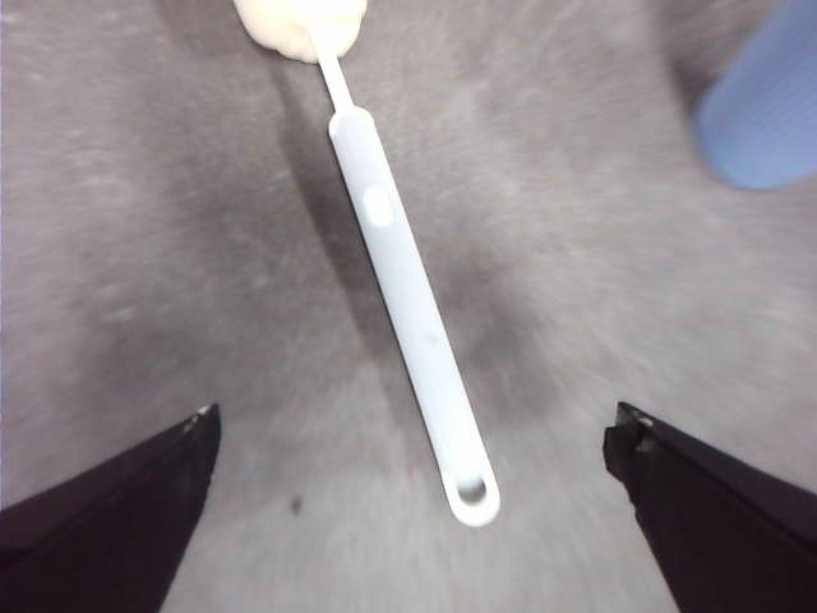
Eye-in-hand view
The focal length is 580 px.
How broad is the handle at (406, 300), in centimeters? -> Maybe 1.8 centimeters.
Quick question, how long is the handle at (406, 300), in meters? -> Best guess, 0.172 meters.
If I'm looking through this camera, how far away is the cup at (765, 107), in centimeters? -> Depth: 23.7 centimeters.
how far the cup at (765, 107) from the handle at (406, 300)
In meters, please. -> Around 0.166 meters, point to point.
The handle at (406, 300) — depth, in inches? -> 8.8 inches, roughly.
